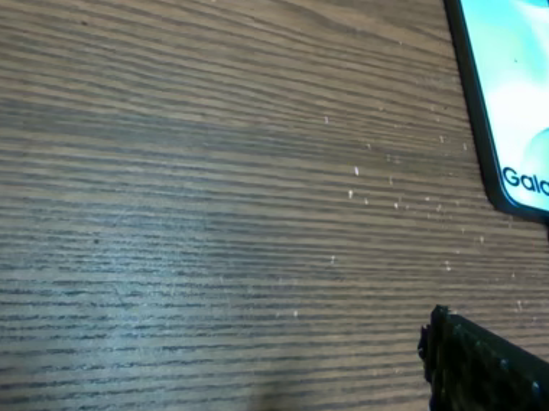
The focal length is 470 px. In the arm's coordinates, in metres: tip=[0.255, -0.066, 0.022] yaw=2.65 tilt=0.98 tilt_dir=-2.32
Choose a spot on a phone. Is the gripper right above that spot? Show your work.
Phone: at (546, 175)
Spot straight below the gripper: (158, 352)
Error right in the picture ≈ 0.168 m
Error up in the picture ≈ 0.078 m
Picture right, in the arm's axes = (cos(yaw), sin(yaw)) = (cos(2.65), sin(2.65)) = (-0.882, 0.472)
Picture up, in the arm's axes = (-sin(yaw), cos(yaw)) = (-0.472, -0.882)
Move = error right × picture right + error up × picture up = 0.168 × (-0.882, 0.472) + 0.078 × (-0.472, -0.882) = (-0.185, 0.011) m
New position = tip + move = (0.255, -0.066) + (-0.185, 0.011) = (0.070, -0.055) m
Distance to move = √((-0.185)² + 0.011²) = 0.185 m
Lined up (within 0.02 m)? 0.185 ≥ 0.02, so no
